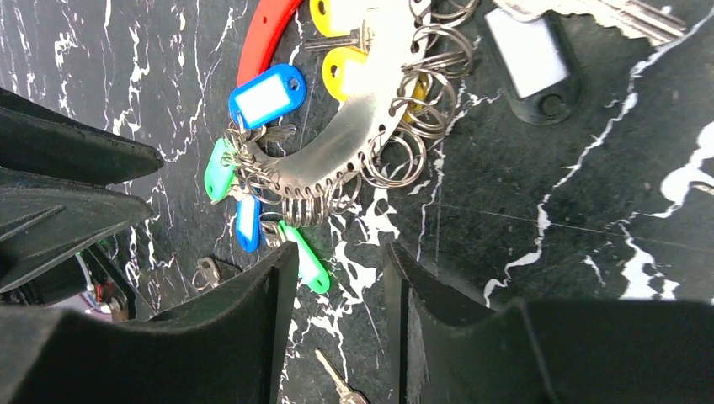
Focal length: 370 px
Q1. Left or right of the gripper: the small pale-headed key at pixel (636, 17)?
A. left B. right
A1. B.

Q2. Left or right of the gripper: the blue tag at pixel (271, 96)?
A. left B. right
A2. A.

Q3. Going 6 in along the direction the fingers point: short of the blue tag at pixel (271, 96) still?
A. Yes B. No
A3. B.

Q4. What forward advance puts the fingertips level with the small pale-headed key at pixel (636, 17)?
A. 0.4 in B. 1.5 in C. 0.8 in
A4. C.

